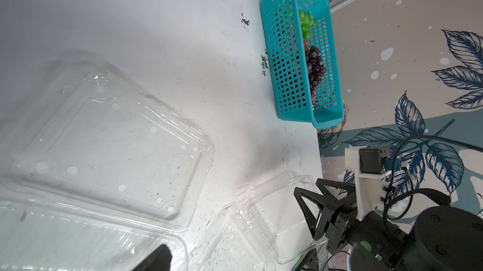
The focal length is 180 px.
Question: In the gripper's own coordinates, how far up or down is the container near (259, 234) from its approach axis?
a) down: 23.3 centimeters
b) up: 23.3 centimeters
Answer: a)

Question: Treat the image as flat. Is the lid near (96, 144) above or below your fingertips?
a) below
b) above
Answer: b)

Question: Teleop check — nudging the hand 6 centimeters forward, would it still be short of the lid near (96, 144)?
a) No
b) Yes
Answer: b)

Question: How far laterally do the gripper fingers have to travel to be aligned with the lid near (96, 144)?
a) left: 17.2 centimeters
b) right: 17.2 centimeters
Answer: a)

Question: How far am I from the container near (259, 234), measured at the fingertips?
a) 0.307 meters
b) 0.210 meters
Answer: a)

